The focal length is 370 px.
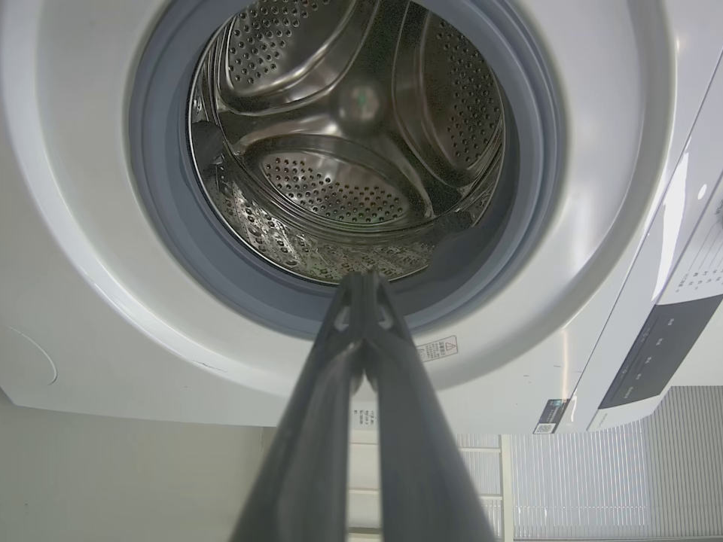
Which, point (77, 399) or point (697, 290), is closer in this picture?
point (697, 290)

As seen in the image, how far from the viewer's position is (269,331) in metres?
0.40

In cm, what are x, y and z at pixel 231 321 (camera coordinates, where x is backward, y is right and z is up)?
(-39.5, -13.8, -5.3)

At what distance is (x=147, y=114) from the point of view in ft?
0.92

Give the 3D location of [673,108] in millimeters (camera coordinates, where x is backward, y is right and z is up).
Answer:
(-237, 214, 111)

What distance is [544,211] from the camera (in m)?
0.30

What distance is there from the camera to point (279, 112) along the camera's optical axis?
0.65 meters

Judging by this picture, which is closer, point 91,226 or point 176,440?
point 91,226

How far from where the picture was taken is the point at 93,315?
37.5 cm

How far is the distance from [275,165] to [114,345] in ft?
1.40

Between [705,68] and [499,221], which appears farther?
[499,221]

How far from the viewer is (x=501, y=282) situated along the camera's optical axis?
1.127 feet

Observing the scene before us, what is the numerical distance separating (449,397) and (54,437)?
0.63 m

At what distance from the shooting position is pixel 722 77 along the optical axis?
8.88 inches

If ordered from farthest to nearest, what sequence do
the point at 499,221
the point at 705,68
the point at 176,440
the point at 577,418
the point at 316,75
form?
1. the point at 176,440
2. the point at 316,75
3. the point at 577,418
4. the point at 499,221
5. the point at 705,68

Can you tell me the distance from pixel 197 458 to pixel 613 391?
1.06 metres

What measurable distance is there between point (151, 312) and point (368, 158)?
45.1 cm

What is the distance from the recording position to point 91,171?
12.18 inches

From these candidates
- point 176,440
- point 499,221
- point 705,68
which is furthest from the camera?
point 176,440

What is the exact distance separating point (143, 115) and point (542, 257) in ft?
1.15

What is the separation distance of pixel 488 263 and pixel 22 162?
0.40 metres

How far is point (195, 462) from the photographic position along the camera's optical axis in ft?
3.41

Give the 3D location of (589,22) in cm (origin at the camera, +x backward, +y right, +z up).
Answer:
(-22.8, 14.9, 16.3)
